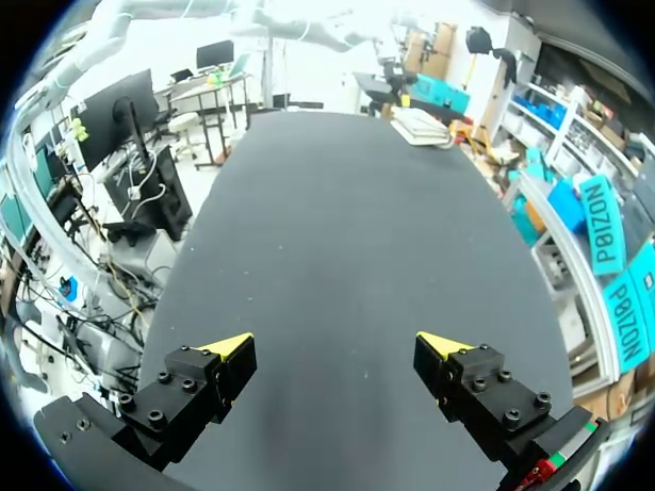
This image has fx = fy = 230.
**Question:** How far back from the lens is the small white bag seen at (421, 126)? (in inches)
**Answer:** Around 21.6 inches.

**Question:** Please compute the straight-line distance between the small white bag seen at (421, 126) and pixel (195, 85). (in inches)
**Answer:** About 139.1 inches, straight-line.

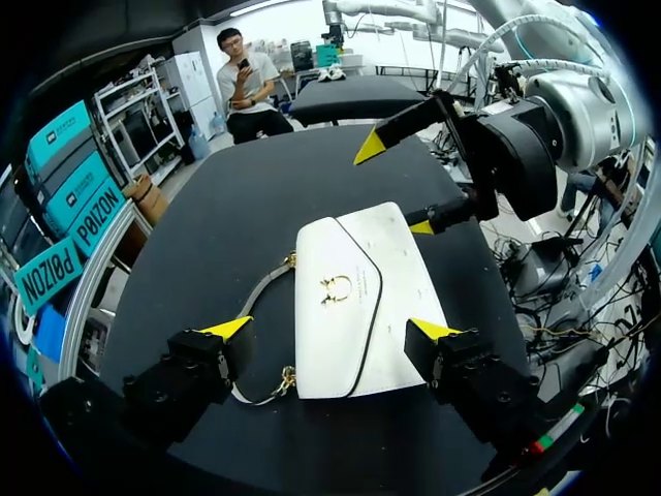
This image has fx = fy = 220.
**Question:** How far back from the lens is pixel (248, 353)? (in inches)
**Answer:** Around 3.7 inches.

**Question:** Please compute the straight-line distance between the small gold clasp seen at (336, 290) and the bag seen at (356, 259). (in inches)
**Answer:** About 1.5 inches, straight-line.

